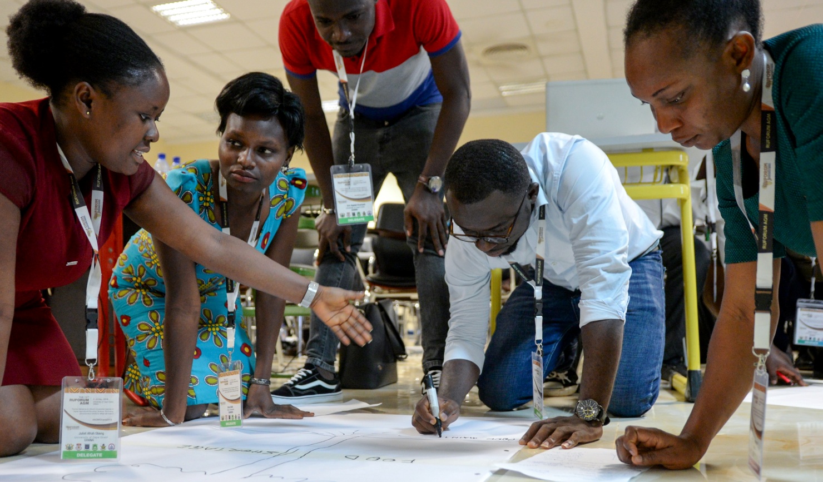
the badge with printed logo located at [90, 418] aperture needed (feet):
0.3
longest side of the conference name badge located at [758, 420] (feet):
0.5
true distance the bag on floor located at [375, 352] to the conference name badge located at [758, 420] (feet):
5.3
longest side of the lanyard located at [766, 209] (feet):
1.5
